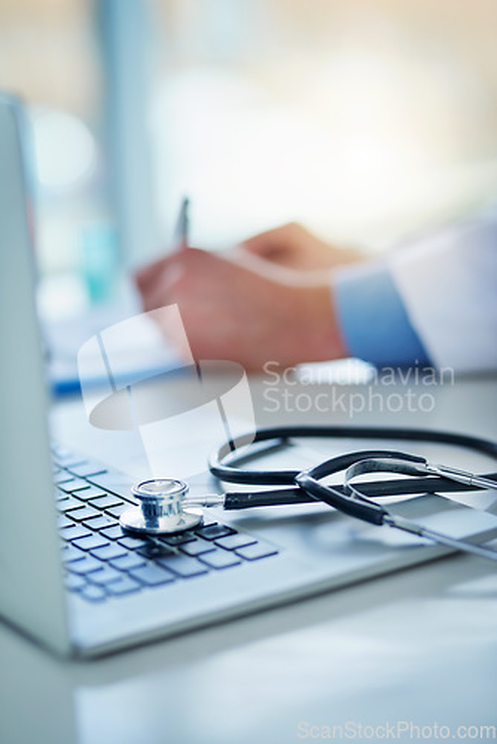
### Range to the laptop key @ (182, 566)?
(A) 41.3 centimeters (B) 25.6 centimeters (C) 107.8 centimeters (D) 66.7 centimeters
D

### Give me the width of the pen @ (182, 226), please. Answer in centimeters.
1.0 centimeters.

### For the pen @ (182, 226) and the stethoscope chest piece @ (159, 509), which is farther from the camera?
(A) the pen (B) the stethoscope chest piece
A

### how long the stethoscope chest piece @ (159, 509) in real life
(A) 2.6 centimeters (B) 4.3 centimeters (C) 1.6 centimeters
B

